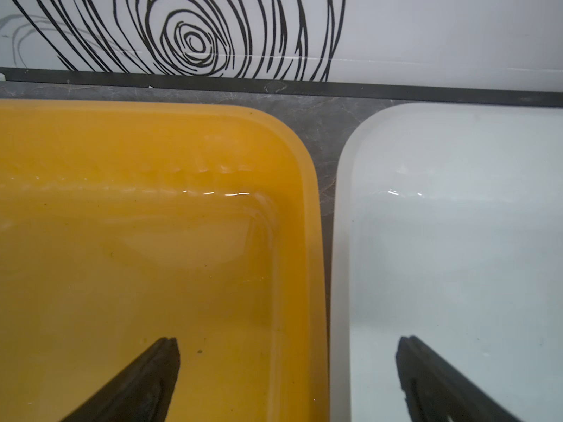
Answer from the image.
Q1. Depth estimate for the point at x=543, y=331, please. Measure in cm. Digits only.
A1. 15.3

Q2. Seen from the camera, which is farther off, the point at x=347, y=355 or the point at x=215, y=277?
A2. point at x=215, y=277

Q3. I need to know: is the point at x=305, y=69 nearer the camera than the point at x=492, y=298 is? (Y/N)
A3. N

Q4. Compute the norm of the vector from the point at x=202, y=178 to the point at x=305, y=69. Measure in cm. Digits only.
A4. 17.5

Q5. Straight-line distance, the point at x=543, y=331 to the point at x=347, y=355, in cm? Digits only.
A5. 16.2

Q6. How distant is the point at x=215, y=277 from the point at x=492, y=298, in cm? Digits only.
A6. 19.6

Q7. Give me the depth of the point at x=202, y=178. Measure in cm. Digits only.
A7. 18.1

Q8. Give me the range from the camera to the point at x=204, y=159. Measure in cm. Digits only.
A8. 16.5

